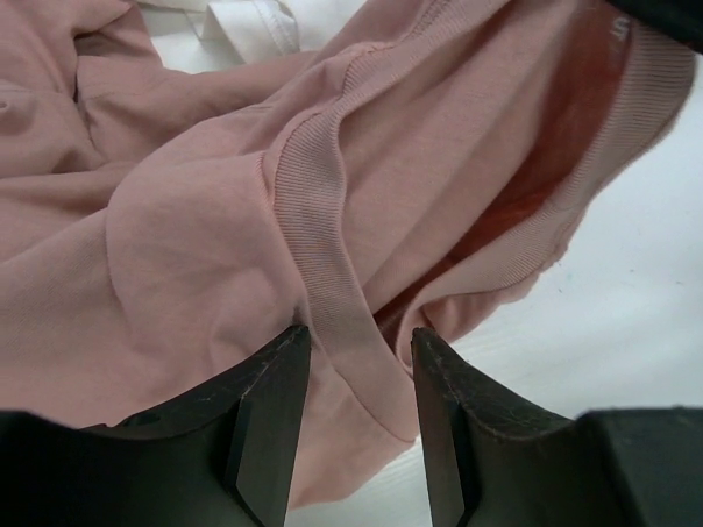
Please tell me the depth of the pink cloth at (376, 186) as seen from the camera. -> 13.0 cm
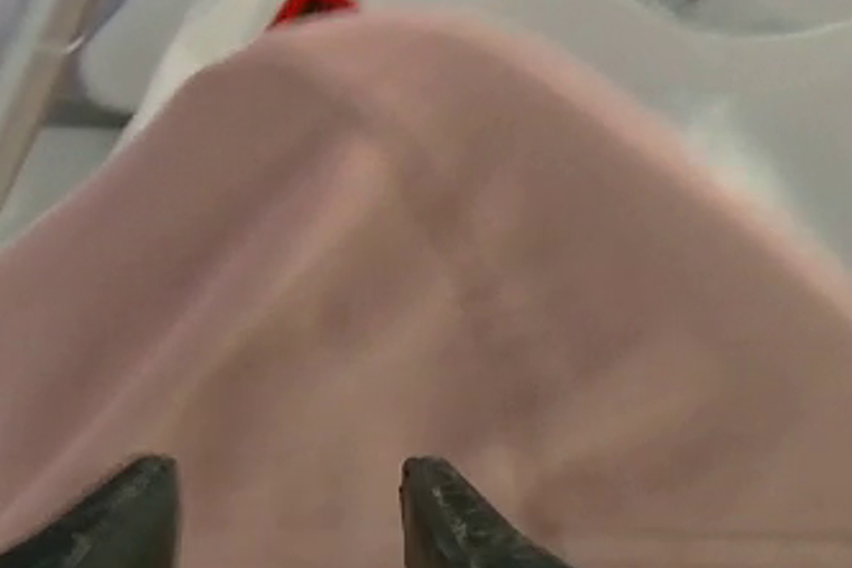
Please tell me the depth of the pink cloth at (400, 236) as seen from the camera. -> 16.6 cm
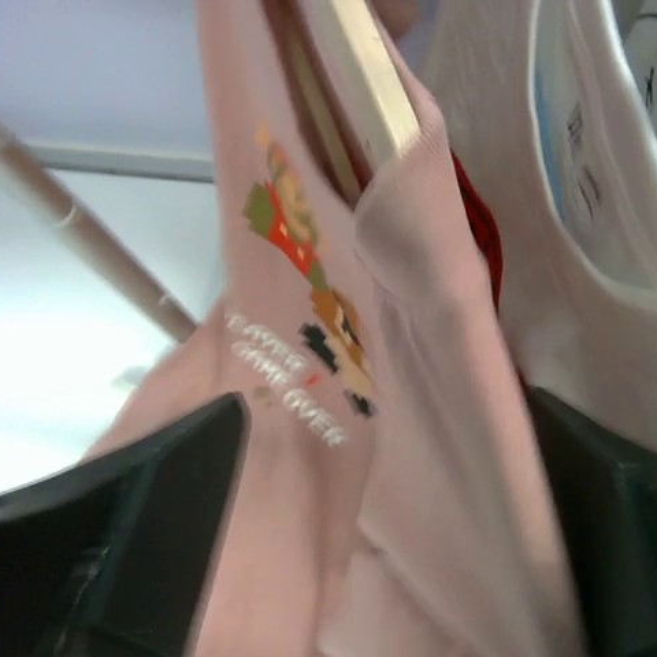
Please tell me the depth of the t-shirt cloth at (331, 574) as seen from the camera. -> 40.6 cm
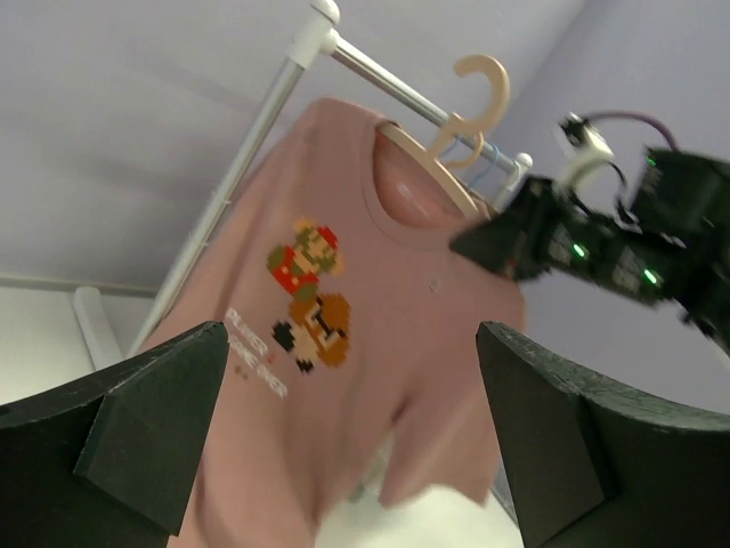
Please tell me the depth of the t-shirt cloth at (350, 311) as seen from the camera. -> 57.2 cm
